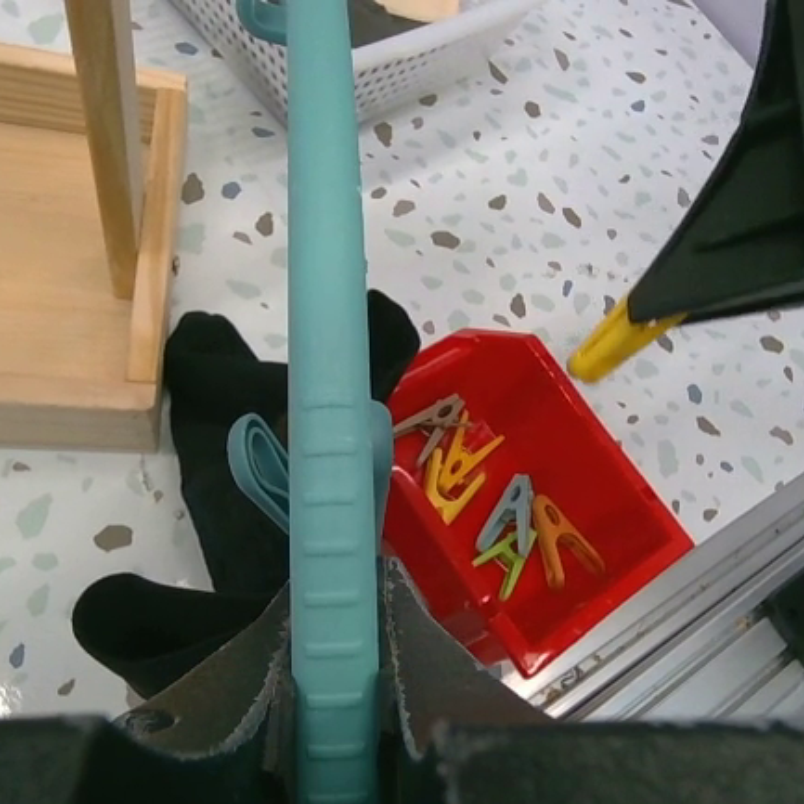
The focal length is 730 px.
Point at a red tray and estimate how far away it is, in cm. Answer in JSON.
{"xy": [518, 394], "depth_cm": 41.9}
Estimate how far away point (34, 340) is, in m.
0.401
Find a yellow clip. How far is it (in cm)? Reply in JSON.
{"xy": [617, 338], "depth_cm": 30.9}
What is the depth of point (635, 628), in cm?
43.0
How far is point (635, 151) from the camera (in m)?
0.608
